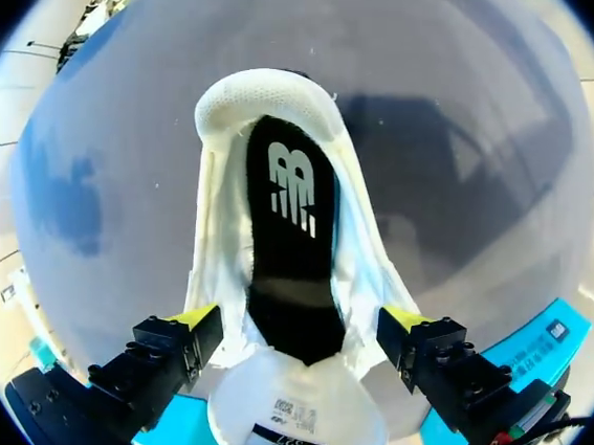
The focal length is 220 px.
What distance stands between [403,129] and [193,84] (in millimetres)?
189

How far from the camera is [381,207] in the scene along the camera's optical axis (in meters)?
0.176

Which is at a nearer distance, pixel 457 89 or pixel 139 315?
pixel 457 89

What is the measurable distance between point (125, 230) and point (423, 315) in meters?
0.346

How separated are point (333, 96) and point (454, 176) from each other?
0.130 meters

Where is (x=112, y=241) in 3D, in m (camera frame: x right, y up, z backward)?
(-0.223, -0.022, -0.199)

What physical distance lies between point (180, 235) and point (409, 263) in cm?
21.8

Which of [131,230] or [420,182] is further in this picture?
[131,230]

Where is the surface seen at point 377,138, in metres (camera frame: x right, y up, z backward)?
(0.065, 0.068, -0.162)

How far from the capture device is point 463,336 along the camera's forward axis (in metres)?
0.059

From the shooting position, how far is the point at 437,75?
0.142 metres

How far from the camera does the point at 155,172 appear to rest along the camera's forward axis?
17.7cm

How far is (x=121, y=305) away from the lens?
0.733 ft

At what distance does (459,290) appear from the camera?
192mm

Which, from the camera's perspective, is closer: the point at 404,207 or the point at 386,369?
the point at 404,207

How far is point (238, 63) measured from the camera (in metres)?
0.151

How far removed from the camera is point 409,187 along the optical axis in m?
0.170
